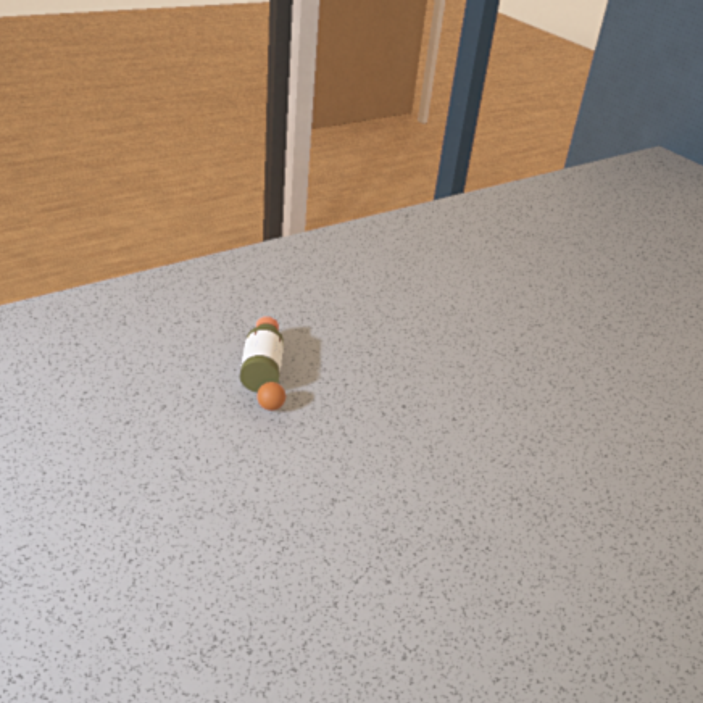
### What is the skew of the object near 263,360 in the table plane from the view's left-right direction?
89°

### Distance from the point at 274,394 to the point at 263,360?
48 mm

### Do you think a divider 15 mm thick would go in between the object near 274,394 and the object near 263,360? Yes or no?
no

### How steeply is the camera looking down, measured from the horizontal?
35°

